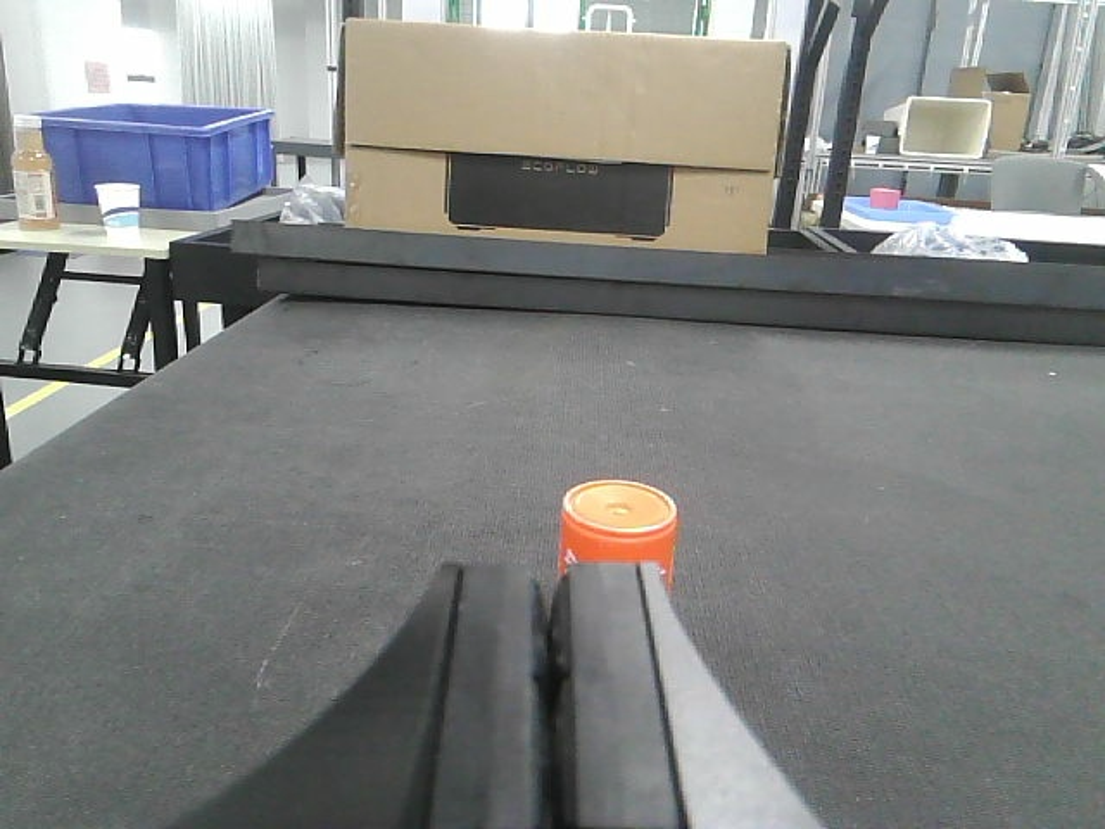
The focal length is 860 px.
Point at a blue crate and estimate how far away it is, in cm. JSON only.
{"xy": [157, 154], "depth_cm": 140.9}
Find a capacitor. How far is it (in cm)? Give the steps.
Pixel: (620, 527)
Edges: (561, 522), (676, 536)
Span in the image = sqrt((676 - 561)^2 + (536 - 522)^2) = 116 px
Physical span: about 4.5 cm
Depth = focal length * physical span / span in the image = 860 * 4.5 / 116 = 33.4 cm
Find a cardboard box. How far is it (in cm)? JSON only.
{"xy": [561, 140], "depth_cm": 88.2}
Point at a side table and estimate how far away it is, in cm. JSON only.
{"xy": [69, 234], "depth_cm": 135.4}
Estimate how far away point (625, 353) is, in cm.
79.5
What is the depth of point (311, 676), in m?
0.348
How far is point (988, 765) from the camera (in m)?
0.316
